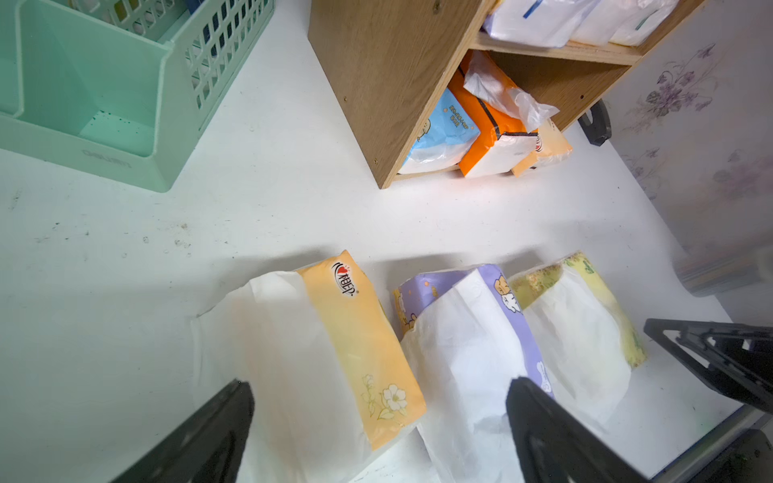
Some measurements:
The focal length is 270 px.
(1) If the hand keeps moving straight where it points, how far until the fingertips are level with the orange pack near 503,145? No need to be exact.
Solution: ~27 cm
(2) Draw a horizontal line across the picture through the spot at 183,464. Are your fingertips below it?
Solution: no
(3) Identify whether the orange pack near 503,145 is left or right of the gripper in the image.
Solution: right
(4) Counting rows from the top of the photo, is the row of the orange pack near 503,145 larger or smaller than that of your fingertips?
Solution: smaller
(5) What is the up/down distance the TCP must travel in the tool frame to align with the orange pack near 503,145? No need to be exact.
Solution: 4 cm up
